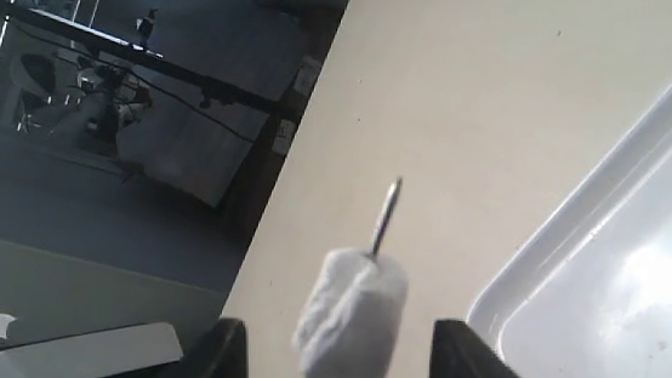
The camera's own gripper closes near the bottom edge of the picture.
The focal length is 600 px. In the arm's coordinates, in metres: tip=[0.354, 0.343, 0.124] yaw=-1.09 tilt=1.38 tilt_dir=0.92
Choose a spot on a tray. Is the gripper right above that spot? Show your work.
Tray: at (609, 311)
Where the gripper would land: (339, 360)
Offset right in the image ≈ -0.037 m, after correcting for the viewing angle (in raw pixels, the point is right of the landing spot)
Offset up in the image ≈ 0.071 m
Image right, in the arm's axes = (cos(yaw), sin(yaw)) = (cos(-1.09), sin(-1.09)) = (0.462, -0.887)
Image up, in the arm's axes = (-sin(yaw), cos(yaw)) = (0.887, 0.462)
Move = offset right × image right + offset up × image up = -0.037 × (0.462, -0.887) + 0.071 × (0.887, 0.462) = (0.046, 0.066) m
Goal = tip + move = (0.354, 0.343) + (0.046, 0.066) = (0.400, 0.409) m
Length of the move = √(0.046² + 0.066²) = 0.080 m
Lined up (within 0.02 m)? 0.080 ≥ 0.02, so no
